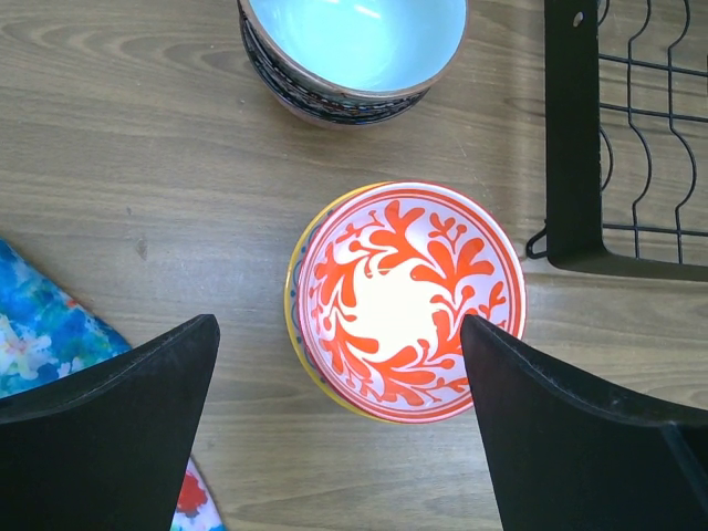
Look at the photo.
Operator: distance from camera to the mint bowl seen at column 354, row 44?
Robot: Maybe 24.1 cm.
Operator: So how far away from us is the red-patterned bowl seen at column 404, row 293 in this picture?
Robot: The red-patterned bowl seen at column 404, row 293 sits about 25.0 cm away.
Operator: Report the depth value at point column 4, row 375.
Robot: That's 21.5 cm.
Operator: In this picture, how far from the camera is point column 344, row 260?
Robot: Point column 344, row 260 sits about 23.5 cm away.
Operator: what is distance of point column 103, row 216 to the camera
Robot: It's 26.1 cm away.
